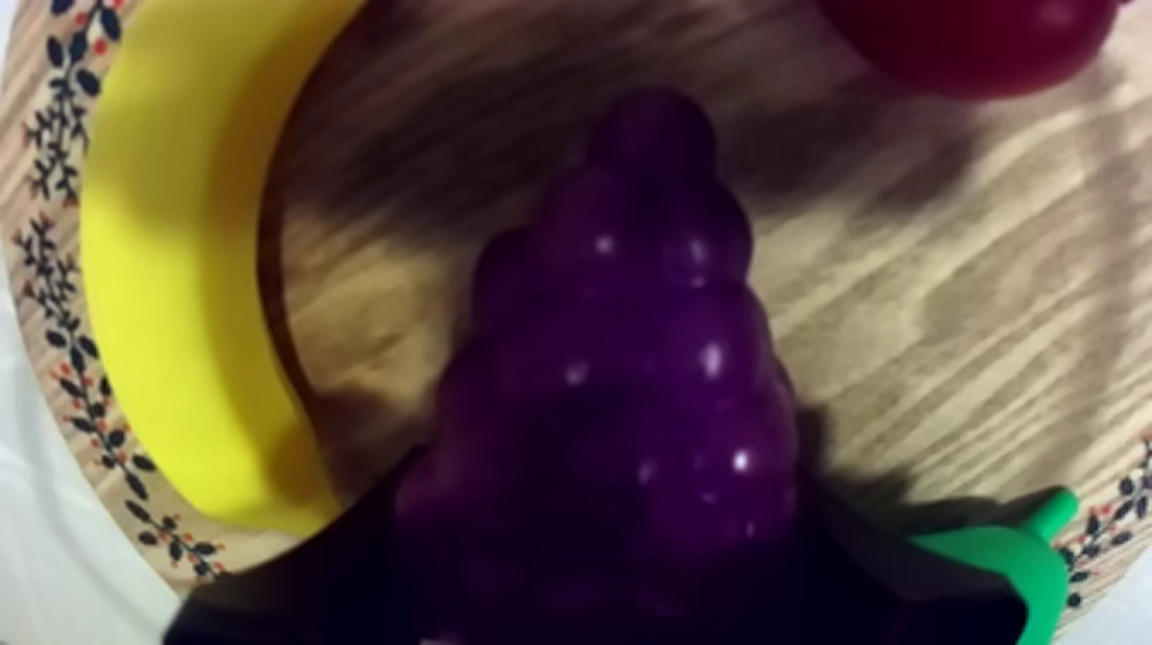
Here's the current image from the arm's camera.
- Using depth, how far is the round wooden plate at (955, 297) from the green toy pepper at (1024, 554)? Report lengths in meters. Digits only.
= 0.06
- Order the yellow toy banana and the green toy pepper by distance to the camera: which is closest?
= yellow toy banana
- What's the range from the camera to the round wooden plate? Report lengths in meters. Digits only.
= 0.12
